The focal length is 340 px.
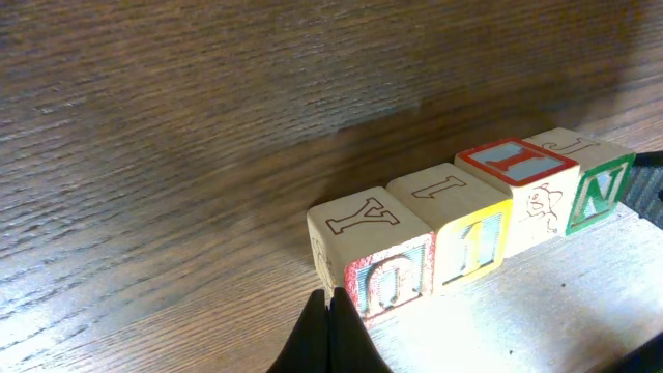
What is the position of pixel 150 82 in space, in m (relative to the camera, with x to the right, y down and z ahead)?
(-0.044, -0.025, 0.080)

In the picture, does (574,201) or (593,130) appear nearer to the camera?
(574,201)

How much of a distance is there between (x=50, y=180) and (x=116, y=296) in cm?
4.0

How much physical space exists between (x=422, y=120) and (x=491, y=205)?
36 millimetres

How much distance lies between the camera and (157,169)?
8.9cm

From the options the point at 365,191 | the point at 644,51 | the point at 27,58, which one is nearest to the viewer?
the point at 27,58

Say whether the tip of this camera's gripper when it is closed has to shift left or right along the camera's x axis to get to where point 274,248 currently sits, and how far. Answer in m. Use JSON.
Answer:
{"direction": "left", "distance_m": 0.019}

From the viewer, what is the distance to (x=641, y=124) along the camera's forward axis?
0.562 feet

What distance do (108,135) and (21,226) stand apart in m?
0.032

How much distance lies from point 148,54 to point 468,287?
0.558ft

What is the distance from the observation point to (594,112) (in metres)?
0.151

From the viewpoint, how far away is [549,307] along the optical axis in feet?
0.736

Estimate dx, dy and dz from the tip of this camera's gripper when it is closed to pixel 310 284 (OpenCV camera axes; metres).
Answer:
(-0.008, 0.004, 0.034)

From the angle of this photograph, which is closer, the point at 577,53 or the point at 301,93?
the point at 301,93

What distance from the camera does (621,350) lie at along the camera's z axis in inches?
13.21

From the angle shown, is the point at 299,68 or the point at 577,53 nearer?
the point at 299,68

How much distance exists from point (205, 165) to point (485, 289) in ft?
0.522

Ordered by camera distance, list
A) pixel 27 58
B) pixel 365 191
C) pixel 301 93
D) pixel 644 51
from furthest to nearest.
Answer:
1. pixel 644 51
2. pixel 365 191
3. pixel 301 93
4. pixel 27 58

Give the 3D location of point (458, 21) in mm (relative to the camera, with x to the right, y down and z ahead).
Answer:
(40, -52, 105)

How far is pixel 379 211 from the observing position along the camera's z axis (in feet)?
0.350

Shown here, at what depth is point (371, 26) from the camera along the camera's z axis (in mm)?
95

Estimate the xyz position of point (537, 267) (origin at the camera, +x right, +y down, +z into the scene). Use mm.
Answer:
(119, 47, 194)

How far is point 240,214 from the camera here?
0.344 feet

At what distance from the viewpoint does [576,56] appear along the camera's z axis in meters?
0.132

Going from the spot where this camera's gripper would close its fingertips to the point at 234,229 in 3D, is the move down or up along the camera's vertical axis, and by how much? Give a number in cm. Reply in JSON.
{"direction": "up", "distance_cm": 2.0}

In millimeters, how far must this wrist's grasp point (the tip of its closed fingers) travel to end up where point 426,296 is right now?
32
